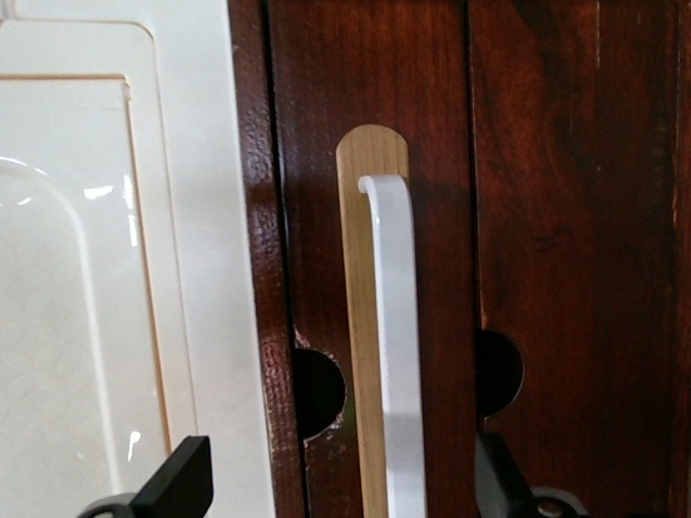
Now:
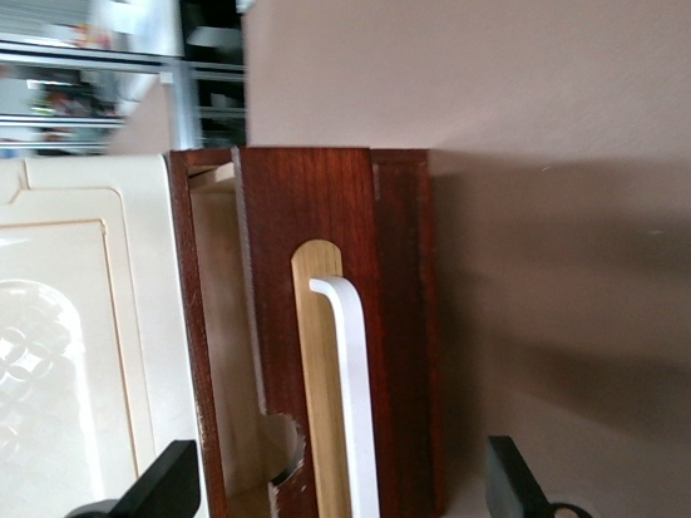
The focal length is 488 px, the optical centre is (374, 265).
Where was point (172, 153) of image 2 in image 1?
out of view
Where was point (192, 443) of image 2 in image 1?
on the gripper
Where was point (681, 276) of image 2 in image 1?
out of view
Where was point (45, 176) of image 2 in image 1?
out of view
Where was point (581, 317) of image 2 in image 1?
out of view
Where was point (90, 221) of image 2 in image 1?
[107, 77]
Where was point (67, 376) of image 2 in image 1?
[72, 318]
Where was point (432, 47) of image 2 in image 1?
out of view
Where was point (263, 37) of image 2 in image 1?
out of view
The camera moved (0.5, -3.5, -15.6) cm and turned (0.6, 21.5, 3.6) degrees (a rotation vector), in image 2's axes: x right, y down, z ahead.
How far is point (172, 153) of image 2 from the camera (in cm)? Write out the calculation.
In image 1: out of view, so can't triangulate
Estimated depth ≈ 30.2 cm
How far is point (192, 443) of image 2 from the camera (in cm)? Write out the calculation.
In image 1: it moves with the camera, so can't triangulate
Estimated depth ≈ 14.4 cm
